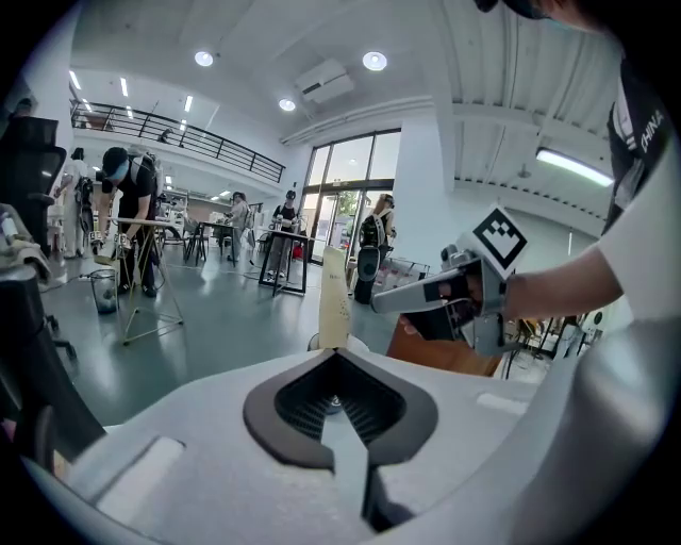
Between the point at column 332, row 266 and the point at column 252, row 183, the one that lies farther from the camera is the point at column 252, row 183.
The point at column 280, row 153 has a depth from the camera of 5.34 m.
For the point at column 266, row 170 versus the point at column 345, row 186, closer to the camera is the point at column 345, row 186.
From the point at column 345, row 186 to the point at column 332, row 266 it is 4.83 m.
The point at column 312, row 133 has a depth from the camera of 4.51 m.
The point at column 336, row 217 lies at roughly 4.64 m from the camera.
